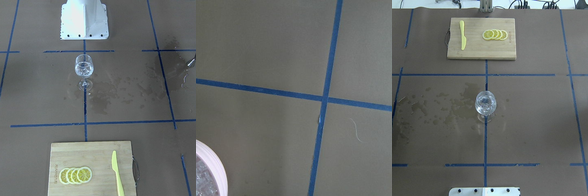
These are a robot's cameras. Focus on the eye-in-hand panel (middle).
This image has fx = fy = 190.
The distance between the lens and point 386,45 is 34.0 cm.
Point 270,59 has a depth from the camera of 35.2 cm.
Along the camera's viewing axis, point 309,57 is 34.8 cm out.
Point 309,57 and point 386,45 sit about 14.0 cm from each other.
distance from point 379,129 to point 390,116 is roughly 3.1 cm
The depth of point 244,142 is 36.1 cm.
